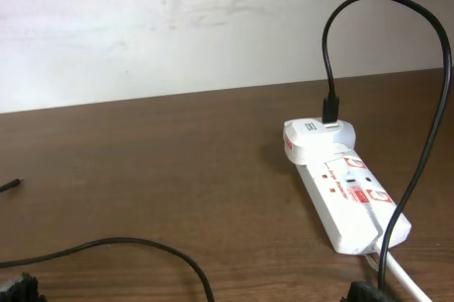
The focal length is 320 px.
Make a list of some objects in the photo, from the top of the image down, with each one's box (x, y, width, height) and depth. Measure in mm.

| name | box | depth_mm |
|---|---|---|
| black usb cable | [322, 0, 130, 290] | 333 |
| white power strip | [284, 118, 127, 137] | 287 |

